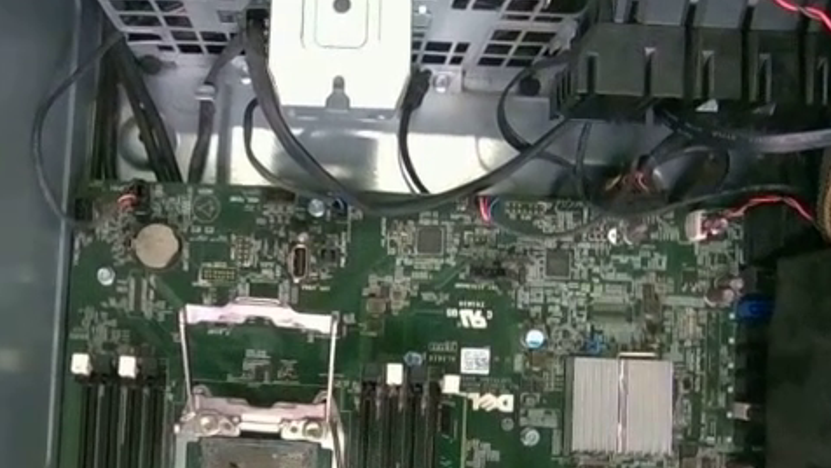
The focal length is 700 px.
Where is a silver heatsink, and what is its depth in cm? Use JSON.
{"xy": [618, 397], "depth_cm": 30.0}
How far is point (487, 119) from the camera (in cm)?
33.0
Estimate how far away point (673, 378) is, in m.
0.301
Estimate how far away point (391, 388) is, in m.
0.304
